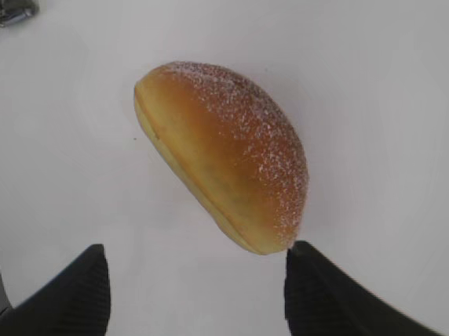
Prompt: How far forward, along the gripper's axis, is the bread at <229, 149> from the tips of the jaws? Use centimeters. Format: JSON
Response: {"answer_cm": 6.1}

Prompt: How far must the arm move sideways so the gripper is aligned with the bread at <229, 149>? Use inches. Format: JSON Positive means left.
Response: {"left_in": -0.6}

